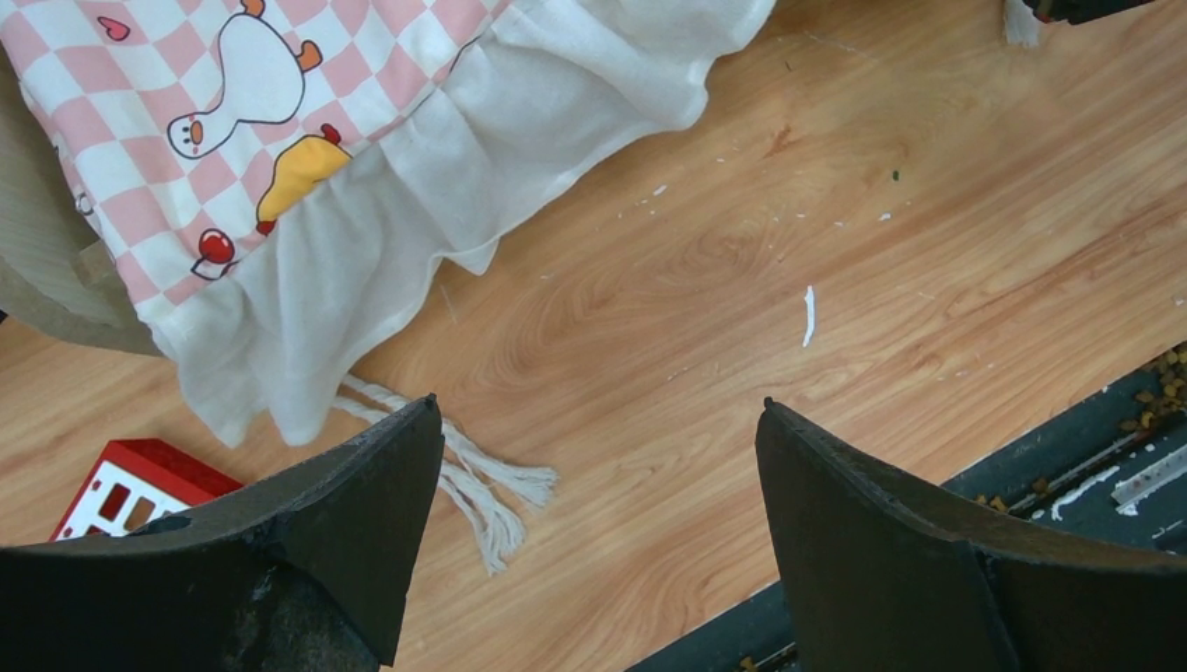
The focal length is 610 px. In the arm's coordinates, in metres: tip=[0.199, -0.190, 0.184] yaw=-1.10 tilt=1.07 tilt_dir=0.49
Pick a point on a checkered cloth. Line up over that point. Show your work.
Checkered cloth: at (116, 62)
Going straight down, the gripper lands at: (608, 430)
Gap right in the picture ≈ -0.172 m
Gap up in the picture ≈ 0.121 m
Picture right, in the arm's axes = (cos(yaw), sin(yaw)) = (cos(-1.10), sin(-1.10)) = (0.454, -0.891)
Picture up, in the arm's axes = (-sin(yaw), cos(yaw)) = (0.891, 0.454)
Move = gap right · picture right + gap up · picture up = -0.172 · (0.454, -0.891) + 0.121 · (0.891, 0.454) = (0.030, 0.208) m
New position = tip + move = (0.199, -0.190) + (0.030, 0.208) = (0.229, 0.018) m
Length of the move = √(0.030² + 0.208²) = 0.210 m
Lined up already (within 0.02 m)? 0.210 ≥ 0.02, so no
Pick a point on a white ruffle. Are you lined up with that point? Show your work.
White ruffle: at (578, 77)
Going straight down, the gripper lands at: (608, 430)
Gap right in the picture ≈ -0.012 m
Gap up in the picture ≈ 0.132 m
Picture right, in the arm's axes = (cos(yaw), sin(yaw)) = (cos(-1.10), sin(-1.10)) = (0.454, -0.891)
Picture up, in the arm's axes = (-sin(yaw), cos(yaw)) = (0.891, 0.454)
Move = gap right · picture right + gap up · picture up = -0.012 · (0.454, -0.891) + 0.132 · (0.891, 0.454) = (0.112, 0.071) m
New position = tip + move = (0.199, -0.190) + (0.112, 0.071) = (0.311, -0.119) m
Length of the move = √(0.112² + 0.071²) = 0.133 m
Lined up (within 0.02 m)? 0.133 ≥ 0.02, so no
